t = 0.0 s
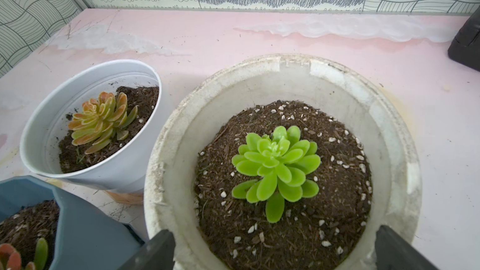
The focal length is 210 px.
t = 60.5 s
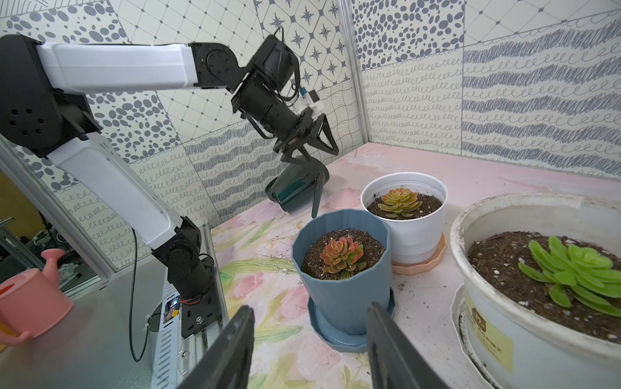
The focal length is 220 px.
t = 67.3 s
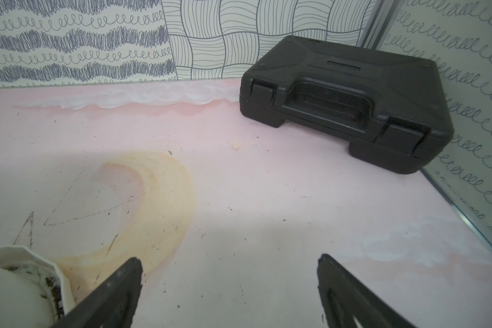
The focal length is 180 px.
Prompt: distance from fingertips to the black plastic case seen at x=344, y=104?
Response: About 22.7 cm straight-line.

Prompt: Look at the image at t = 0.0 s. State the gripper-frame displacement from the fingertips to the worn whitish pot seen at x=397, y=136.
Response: 7.6 cm right, 2.0 cm up and 5.0 cm forward in the hand's frame.

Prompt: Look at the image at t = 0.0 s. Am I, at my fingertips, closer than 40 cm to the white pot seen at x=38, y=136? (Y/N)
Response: Y.

